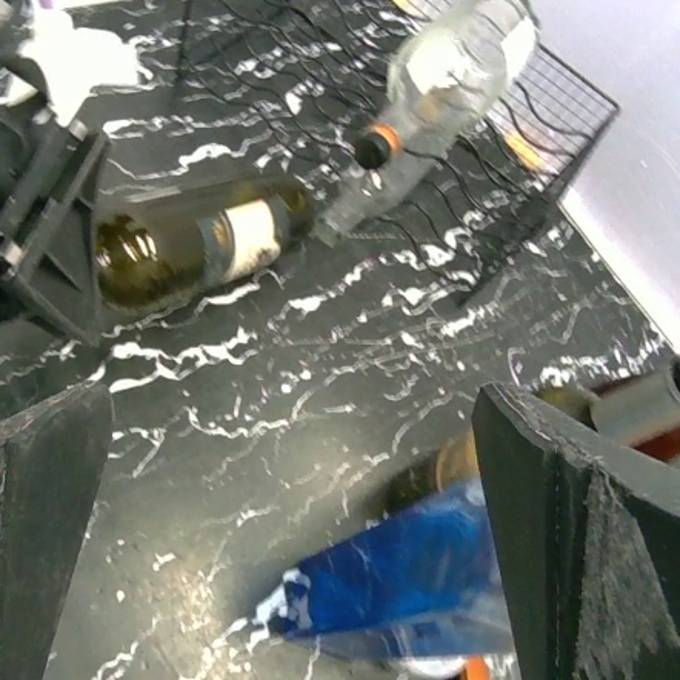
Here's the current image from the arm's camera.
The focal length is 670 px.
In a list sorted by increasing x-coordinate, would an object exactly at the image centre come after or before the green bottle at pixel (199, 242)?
after
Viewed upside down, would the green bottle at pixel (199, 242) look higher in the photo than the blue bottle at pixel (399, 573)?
no
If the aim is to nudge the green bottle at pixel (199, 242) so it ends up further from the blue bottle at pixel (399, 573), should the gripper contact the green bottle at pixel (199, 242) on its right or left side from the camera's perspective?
right
